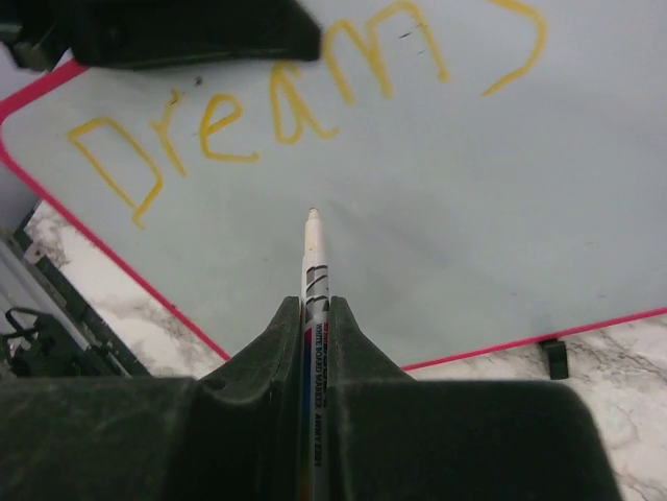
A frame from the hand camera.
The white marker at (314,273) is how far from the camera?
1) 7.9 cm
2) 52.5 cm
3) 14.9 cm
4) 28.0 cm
3
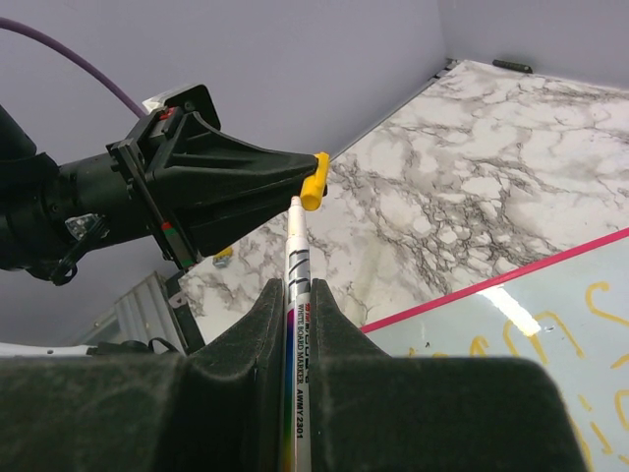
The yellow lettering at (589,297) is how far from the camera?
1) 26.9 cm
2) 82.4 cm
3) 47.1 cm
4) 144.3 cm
1
